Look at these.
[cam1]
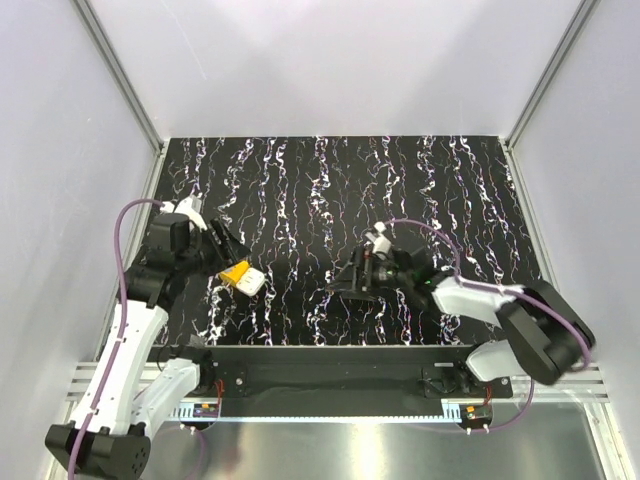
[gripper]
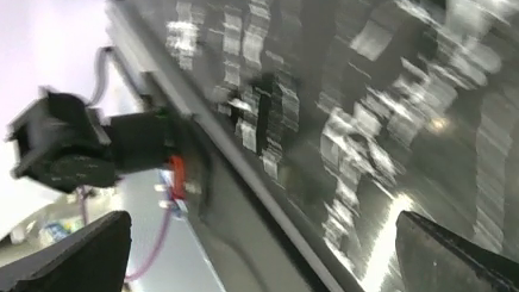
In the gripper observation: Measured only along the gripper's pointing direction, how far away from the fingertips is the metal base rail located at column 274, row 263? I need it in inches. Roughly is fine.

3

